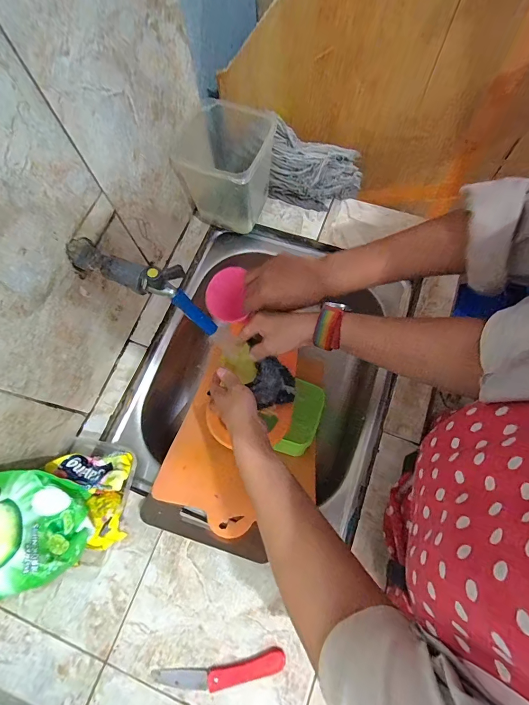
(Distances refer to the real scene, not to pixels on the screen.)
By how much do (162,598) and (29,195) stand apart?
49.6cm

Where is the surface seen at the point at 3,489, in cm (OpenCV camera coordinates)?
(-29.6, 15.5, 39.1)

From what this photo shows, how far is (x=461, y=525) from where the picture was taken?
0.215m

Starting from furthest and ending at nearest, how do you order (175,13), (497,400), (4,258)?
(175,13), (4,258), (497,400)

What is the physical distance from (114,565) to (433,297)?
62.3 cm

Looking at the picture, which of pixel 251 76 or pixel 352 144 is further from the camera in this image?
pixel 352 144

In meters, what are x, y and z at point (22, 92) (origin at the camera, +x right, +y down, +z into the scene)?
(-0.200, -0.215, 0.286)

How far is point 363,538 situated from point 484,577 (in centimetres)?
32.6

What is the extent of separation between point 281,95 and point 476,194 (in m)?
0.420

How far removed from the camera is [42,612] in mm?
455

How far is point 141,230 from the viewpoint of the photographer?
0.511 meters

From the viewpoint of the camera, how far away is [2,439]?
388 mm

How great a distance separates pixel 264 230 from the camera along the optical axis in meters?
0.653

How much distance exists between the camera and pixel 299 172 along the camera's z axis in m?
0.611

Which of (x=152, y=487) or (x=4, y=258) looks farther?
(x=152, y=487)

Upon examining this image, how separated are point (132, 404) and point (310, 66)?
613 mm

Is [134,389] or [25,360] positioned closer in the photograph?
[25,360]

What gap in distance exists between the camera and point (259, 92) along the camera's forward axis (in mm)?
583

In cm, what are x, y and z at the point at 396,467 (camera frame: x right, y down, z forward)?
(18.9, 16.5, 49.8)

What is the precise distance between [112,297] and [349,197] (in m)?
0.459

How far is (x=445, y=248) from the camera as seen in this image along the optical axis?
0.368 meters

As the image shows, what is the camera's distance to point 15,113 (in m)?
0.286

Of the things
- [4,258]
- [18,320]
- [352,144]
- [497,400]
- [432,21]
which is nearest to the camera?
[497,400]
